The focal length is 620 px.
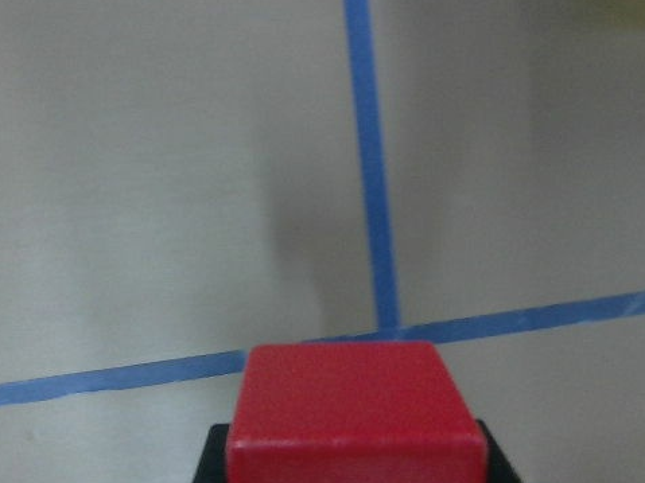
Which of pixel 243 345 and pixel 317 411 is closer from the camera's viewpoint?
pixel 317 411

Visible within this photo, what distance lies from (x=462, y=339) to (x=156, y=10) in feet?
0.595

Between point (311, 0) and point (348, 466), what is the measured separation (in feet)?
0.593

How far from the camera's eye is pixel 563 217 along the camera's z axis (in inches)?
10.22

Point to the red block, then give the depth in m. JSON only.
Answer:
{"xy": [358, 446], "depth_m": 0.121}

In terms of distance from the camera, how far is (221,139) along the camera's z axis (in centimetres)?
24.6

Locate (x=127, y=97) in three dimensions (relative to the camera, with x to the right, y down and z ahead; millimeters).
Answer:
(-77, -57, 241)

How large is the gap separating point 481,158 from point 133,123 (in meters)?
0.139

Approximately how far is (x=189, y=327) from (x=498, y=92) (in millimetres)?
157

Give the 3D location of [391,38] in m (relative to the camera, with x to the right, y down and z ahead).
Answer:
(0.027, -0.079, 0.244)

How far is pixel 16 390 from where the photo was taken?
0.258m

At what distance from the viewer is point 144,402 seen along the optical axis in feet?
0.862

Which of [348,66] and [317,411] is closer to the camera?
[317,411]

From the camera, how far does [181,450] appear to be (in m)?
0.267

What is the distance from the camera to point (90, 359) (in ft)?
0.847

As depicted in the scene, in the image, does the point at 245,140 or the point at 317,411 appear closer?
the point at 317,411

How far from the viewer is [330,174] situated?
0.824 ft

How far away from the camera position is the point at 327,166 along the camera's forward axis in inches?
9.87
